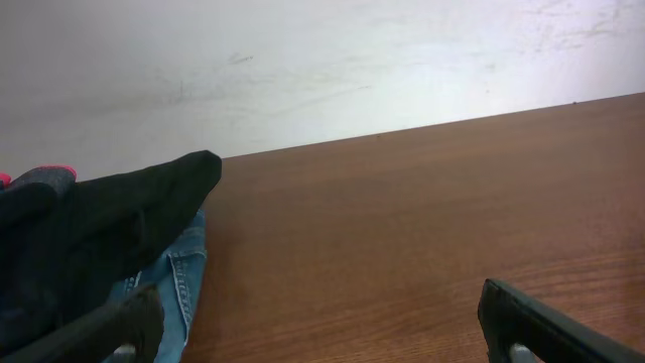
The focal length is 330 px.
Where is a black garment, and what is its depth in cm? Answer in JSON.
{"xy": [75, 247], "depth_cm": 24.5}
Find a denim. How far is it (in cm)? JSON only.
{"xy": [175, 272], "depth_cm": 31.7}
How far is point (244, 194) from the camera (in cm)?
49.3
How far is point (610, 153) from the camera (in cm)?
48.0
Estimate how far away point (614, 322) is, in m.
0.258
